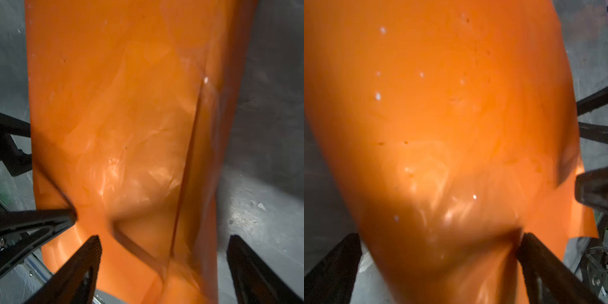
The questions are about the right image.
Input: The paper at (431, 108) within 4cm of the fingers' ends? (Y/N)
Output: N
